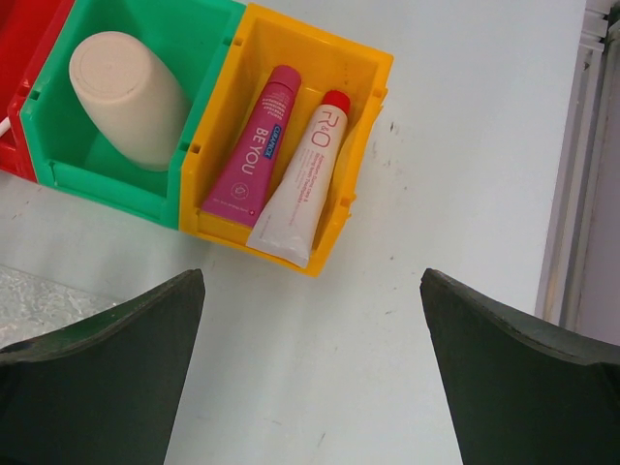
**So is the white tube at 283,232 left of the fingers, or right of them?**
left

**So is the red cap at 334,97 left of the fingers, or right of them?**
right

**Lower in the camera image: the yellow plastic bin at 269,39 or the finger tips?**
the finger tips

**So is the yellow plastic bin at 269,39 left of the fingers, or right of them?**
left

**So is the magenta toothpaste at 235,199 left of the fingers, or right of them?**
left

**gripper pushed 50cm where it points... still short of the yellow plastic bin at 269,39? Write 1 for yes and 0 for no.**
0

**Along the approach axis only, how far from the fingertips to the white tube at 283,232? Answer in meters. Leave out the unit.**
0.102

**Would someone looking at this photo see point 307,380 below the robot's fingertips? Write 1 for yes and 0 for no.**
1

